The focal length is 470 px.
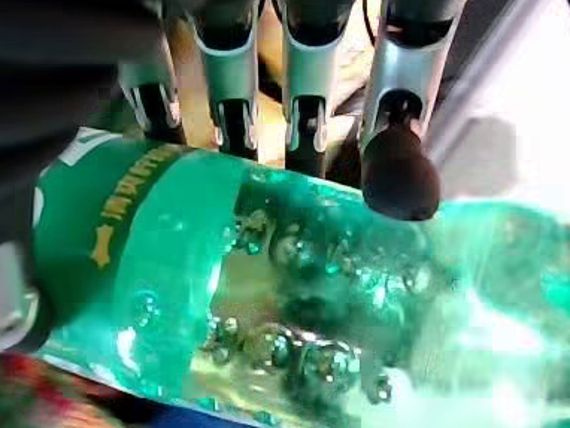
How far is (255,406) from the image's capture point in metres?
0.099

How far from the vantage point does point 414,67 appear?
115 mm

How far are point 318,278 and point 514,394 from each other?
4.2cm

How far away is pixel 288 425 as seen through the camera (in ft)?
0.329

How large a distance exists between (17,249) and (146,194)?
0.130 feet

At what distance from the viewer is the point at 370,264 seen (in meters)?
0.101

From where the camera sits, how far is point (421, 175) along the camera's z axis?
0.099 metres

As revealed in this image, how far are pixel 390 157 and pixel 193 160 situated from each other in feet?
0.151

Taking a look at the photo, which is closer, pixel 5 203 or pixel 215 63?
pixel 5 203

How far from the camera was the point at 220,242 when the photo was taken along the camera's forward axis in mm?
103

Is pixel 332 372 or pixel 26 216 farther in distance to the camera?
pixel 332 372

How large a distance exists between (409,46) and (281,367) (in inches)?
3.00

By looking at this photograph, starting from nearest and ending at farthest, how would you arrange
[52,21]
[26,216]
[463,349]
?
[52,21] < [26,216] < [463,349]

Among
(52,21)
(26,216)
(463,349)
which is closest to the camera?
(52,21)

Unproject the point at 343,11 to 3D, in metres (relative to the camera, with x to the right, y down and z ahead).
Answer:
(0.014, -0.048, 0.121)

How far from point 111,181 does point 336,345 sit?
2.53 inches

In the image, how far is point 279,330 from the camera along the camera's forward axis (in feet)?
0.322

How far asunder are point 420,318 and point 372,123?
5.2 cm

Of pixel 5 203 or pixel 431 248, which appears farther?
pixel 431 248

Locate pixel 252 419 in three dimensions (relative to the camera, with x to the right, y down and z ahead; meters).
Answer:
(-0.007, 0.046, 0.101)

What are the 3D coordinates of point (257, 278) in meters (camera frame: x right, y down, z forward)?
(-0.006, 0.014, 0.102)

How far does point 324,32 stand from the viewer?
0.123 m

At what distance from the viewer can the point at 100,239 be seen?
103 millimetres
